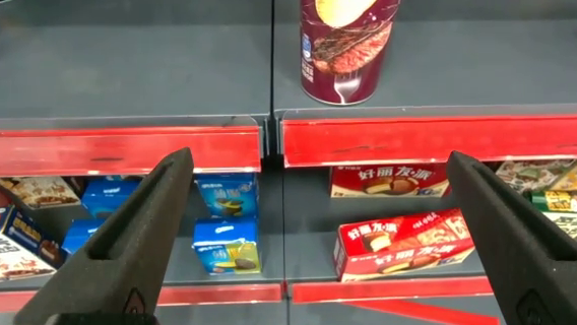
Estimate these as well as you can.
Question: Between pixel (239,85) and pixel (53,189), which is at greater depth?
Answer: pixel (53,189)

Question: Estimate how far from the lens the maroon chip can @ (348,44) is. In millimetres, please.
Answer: 224 mm

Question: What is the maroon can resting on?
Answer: The upper grey shelf

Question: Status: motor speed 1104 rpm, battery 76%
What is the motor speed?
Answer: The motor speed is 1104 rpm.

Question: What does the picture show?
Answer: A gripper faces grey shelves with red edges, holding a maroon can above and several blue and red boxes below.

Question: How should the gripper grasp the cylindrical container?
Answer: Gently around its sides

